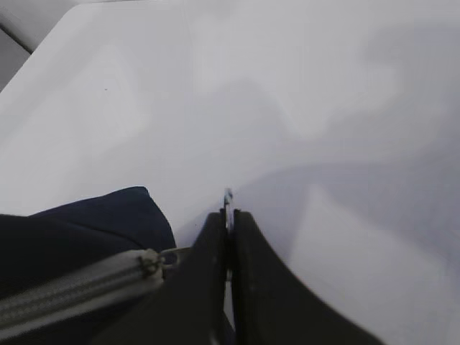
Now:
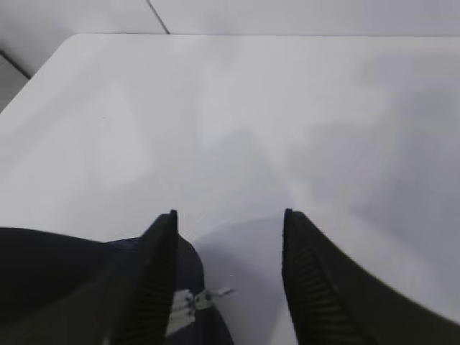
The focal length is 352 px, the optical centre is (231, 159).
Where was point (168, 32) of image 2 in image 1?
out of view
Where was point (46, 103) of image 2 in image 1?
[46, 77]
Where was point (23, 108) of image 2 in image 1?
[23, 83]
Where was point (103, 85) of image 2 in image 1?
[103, 56]
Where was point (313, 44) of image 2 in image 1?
out of view
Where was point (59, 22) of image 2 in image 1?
out of view
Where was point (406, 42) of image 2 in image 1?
out of view
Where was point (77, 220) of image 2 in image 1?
[78, 196]
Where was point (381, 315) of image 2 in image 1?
on the gripper
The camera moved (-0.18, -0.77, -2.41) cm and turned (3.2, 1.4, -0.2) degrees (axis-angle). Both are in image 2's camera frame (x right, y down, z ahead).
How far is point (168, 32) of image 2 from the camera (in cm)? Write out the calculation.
In image 1: out of view, so can't triangulate
Depth by eye: about 54.9 cm
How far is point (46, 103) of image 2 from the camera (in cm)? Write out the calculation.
In image 1: (46, 77)
Lens distortion: small
Corrected for the turn = (46, 77) rotated by (-3.2, -1.4, 0.2) degrees = (37, 96)
Shift in x = 37 - 46 = -9 px, too small to triangulate
Depth by eye: about 57.9 cm
